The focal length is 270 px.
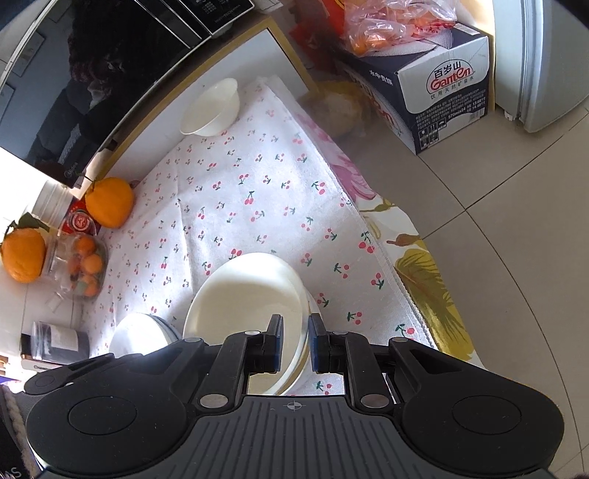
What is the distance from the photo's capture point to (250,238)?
0.927 ft

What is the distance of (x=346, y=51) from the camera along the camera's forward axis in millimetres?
456

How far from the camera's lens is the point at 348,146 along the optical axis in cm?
65.0

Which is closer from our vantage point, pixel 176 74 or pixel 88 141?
pixel 88 141

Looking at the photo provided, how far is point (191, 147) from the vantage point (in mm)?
413

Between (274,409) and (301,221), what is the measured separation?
21.0 centimetres

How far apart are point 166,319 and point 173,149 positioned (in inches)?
12.18

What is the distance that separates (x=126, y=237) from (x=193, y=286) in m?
0.228

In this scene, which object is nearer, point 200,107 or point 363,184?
point 363,184

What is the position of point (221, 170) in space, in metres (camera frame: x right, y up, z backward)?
(-0.099, 0.112, -0.348)

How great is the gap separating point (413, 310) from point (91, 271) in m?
0.510

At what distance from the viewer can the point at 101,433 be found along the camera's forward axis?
0.123ft

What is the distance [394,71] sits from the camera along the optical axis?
36.8 centimetres

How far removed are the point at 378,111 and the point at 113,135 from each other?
60.7 centimetres

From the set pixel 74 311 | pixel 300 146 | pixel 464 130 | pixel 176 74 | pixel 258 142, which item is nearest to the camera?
pixel 300 146

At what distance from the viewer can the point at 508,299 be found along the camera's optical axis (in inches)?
15.30

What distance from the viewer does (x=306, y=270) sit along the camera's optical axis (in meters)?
0.238

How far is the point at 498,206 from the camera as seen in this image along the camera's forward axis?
0.438m

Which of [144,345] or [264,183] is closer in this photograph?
[144,345]

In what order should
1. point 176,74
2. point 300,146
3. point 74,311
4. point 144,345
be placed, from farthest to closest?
point 74,311 > point 176,74 > point 300,146 > point 144,345

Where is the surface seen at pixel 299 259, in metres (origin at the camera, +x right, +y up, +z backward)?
(0.004, -0.005, -0.244)

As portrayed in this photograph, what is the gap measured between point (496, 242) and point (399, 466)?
21.23 inches

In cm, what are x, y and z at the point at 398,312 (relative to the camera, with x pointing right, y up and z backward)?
(7.6, -4.3, -19.1)
